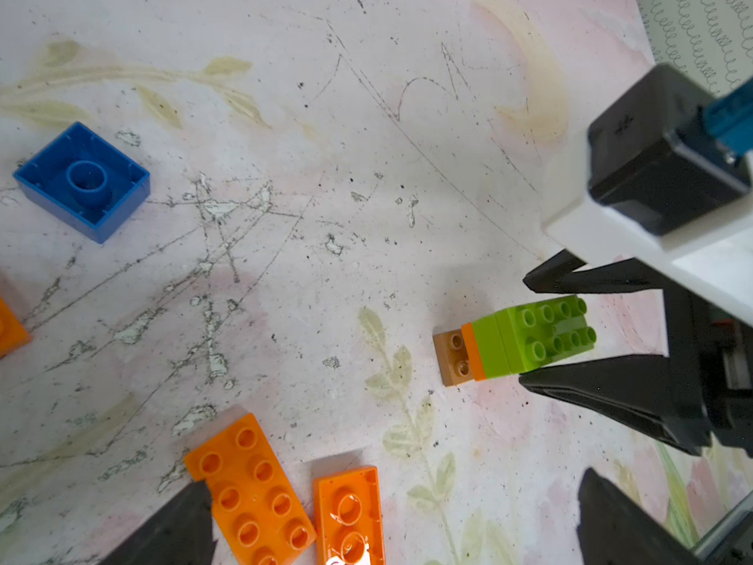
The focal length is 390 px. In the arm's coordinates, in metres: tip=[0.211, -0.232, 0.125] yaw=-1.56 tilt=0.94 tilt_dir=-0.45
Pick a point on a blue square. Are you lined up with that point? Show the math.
Blue square: at (80, 179)
Going straight down, the gripper lands at: (283, 470)
Offset right in the image ≈ -0.097 m
Offset up in the image ≈ 0.108 m
Image right, in the arm's axes = (cos(yaw), sin(yaw)) = (cos(-1.56), sin(-1.56)) = (0.011, -1.000)
Image up, in the arm's axes = (-sin(yaw), cos(yaw)) = (1.000, 0.011)
Move = offset right * image right + offset up * image up = -0.097 * (0.011, -1.000) + 0.108 * (1.000, 0.011) = (0.107, 0.098) m
Goal = tip + move = (0.211, -0.232) + (0.107, 0.098) = (0.318, -0.134) m
Distance to move = sqrt(0.107^2 + 0.098^2) = 0.145 m
Lined up (within 0.02 m)? 0.145 >= 0.02, so no
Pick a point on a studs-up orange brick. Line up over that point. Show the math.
Studs-up orange brick: at (259, 512)
Going straight down, the gripper lands at: (283, 470)
Offset right in the image ≈ -0.008 m
Offset up in the image ≈ -0.016 m
Image right, in the arm's axes = (cos(yaw), sin(yaw)) = (cos(-1.56), sin(-1.56)) = (0.011, -1.000)
Image up, in the arm's axes = (-sin(yaw), cos(yaw)) = (1.000, 0.011)
Move = offset right * image right + offset up * image up = -0.008 * (0.011, -1.000) + (-0.016) * (1.000, 0.011) = (-0.016, 0.008) m
Goal = tip + move = (0.211, -0.232) + (-0.016, 0.008) = (0.195, -0.224) m
Distance to move = sqrt((-0.016)^2 + 0.008^2) = 0.018 m
Lined up before the move (within 0.02 m)? 0.018 < 0.02, so yes
